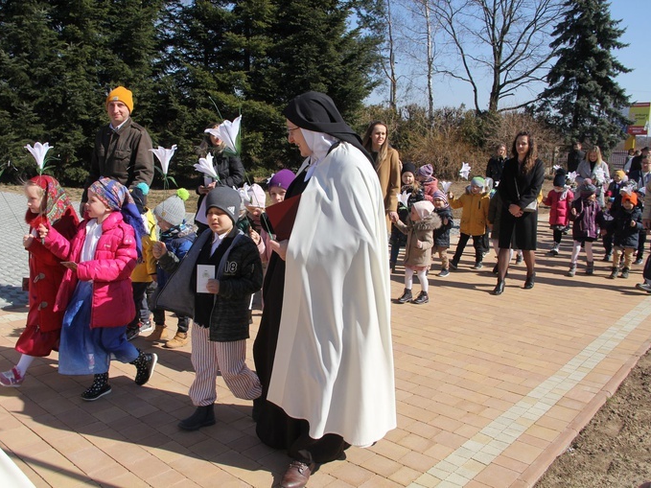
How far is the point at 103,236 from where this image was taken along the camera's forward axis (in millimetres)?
4111

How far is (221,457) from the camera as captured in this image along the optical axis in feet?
11.3

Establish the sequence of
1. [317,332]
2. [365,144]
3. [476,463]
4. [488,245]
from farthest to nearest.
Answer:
1. [488,245]
2. [365,144]
3. [476,463]
4. [317,332]

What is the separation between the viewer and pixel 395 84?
3837 centimetres

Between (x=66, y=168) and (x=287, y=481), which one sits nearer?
(x=287, y=481)

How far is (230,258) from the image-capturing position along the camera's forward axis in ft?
12.1

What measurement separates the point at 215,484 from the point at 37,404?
70.9 inches

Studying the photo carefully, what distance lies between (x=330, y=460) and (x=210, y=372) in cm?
101

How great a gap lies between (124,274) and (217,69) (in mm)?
20216

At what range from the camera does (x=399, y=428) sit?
3939 mm

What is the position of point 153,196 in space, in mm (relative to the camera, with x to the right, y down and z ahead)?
(-5859, -1637, 19382)

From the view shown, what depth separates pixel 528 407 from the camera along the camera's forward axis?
4303mm

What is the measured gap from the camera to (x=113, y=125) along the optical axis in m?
5.38

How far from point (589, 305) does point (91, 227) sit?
6.09 m

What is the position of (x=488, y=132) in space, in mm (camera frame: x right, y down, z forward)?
(8074, -5516, 28558)

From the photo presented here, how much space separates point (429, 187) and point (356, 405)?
6080mm

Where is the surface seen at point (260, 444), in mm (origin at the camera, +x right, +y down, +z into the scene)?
(-417, 1280, 3646)

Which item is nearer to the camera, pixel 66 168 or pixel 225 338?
pixel 225 338

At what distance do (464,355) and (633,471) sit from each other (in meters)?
1.93

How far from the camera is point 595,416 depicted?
168 inches

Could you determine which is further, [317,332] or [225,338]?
[225,338]

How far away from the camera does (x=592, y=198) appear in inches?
379

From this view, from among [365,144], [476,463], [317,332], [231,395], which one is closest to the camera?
[317,332]
